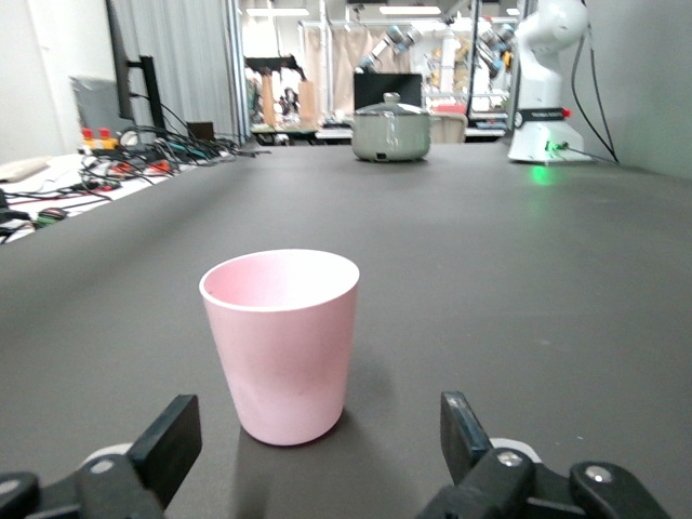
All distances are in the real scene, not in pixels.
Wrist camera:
Point (646,368) and point (396,262) are 9.6 inches apart.
Of point (396,262) and point (621,38), the camera is closer to point (396,262).
From the viewpoint of this photo, point (646,368) is 10.3 inches away.
The depth of point (517,149) is 47.5 inches.
